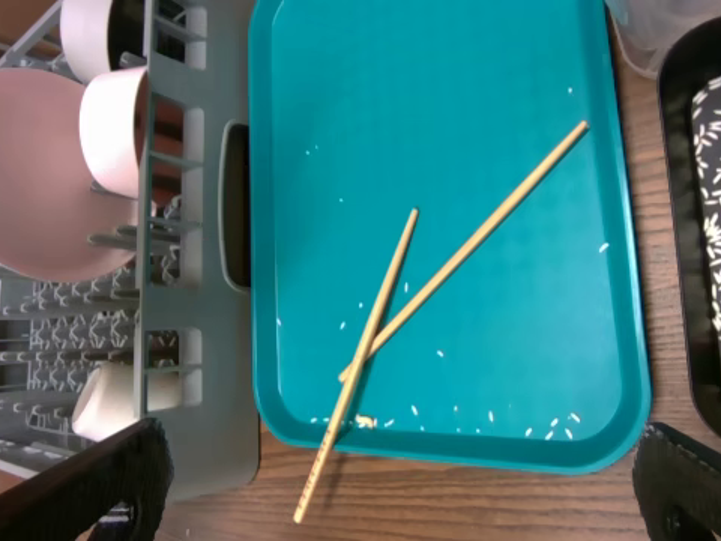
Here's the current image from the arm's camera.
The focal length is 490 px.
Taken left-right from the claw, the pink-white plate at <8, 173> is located 31.6 cm to the left.
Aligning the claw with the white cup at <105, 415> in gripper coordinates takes 22.1 cm to the left and 17.9 cm down.
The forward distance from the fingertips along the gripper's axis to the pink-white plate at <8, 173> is 30.9 cm.
